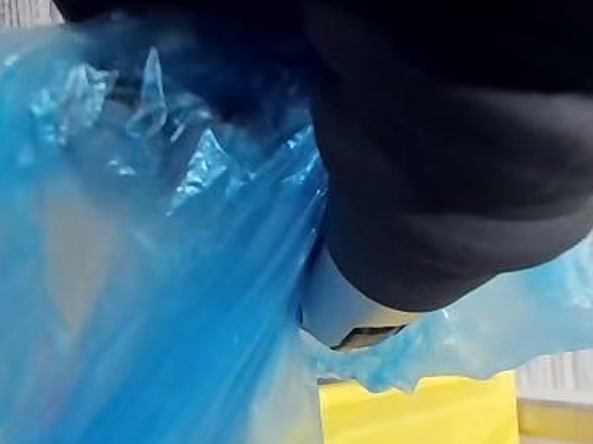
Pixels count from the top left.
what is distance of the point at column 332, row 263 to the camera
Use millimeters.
Roughly 83 millimeters from the viewpoint.
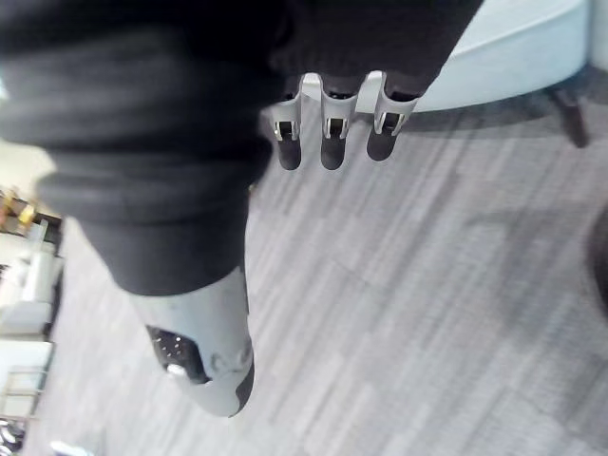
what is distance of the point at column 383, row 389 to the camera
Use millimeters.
Roughly 652 millimeters from the viewpoint.
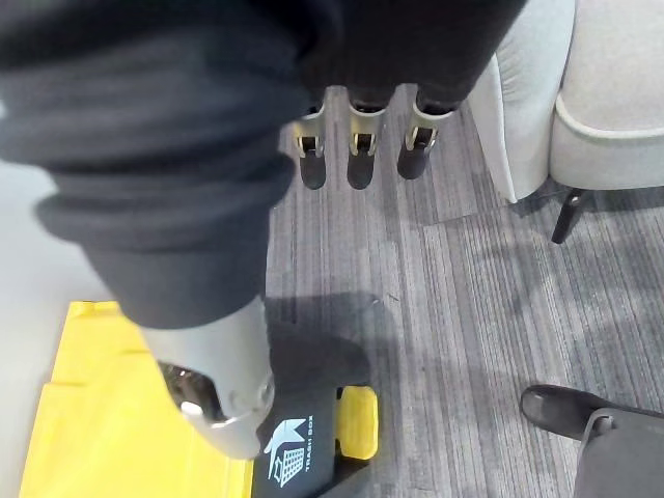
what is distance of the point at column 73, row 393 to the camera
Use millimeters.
Roughly 382 millimeters from the viewpoint.
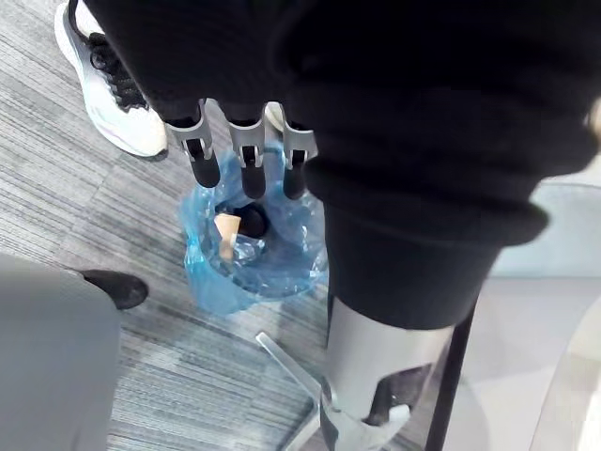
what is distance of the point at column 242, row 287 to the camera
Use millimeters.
Roughly 360 millimeters from the viewpoint.
